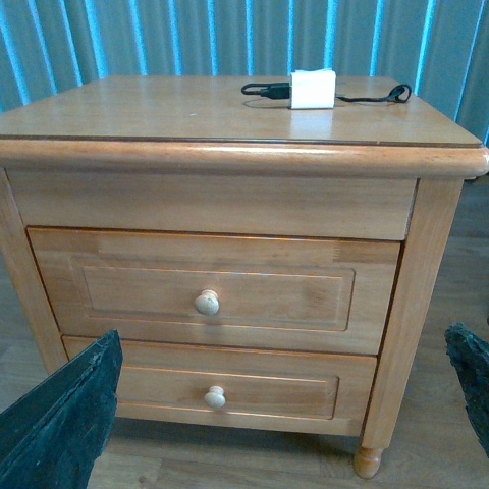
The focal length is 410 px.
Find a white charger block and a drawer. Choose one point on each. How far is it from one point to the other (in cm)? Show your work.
White charger block: at (313, 87), depth: about 42.7 cm
Drawer: at (288, 294), depth: about 42.0 cm
Difference across the image: about 22.0 cm
Depth difference = 42.7 - 42.0 = 0.7 cm
Total distance = sqrt(difference across the image^2 + depth difference^2) = sqrt(22.0^2 + 0.7^2) = 22.0 cm
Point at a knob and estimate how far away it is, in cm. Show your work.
Pixel: (207, 305)
Edge pixels: (207, 289), (207, 315)
Apparent span = 315 - 289 = 26 px
Physical span: about 2.7 cm
Distance = focal length * physical span / apparent span = 410 * 2.7 / 26 = 42.6 cm
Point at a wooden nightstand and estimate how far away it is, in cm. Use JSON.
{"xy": [257, 241], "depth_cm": 38.8}
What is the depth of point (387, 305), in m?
0.416
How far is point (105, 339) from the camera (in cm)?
9.2
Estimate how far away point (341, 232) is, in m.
0.374
